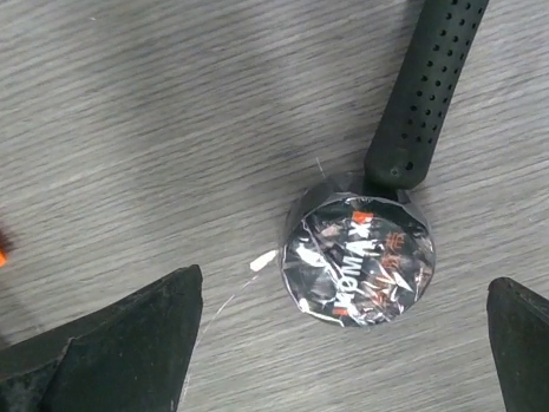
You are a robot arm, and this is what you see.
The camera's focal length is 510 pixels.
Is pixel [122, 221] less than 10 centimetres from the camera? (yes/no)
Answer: no
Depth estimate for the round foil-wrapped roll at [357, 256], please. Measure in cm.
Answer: about 16.9 centimetres
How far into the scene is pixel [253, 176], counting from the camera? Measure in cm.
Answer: about 18.0 centimetres
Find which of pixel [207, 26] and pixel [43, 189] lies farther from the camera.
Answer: pixel [43, 189]
